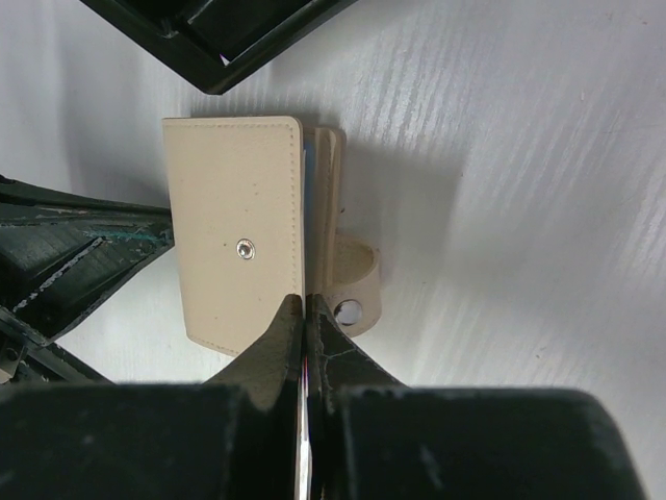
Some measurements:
Q1. Find the depth of the spot at 617,355. I need it in inches. Leave out the unit.
A1. 5.7

Q2. Find the depth of the spot at 282,188. I need it in inches. Leave out the unit.
A2. 6.1

Q3. Find the depth of the spot at 65,294. I need it in inches. Leave out the unit.
A3. 7.9

Q4. Find the depth of the spot at 412,297. I need it in inches. Leave out the unit.
A4. 6.8

Q5. Find the depth of the spot at 450,159. I need it in inches. Leave out the unit.
A5. 6.0

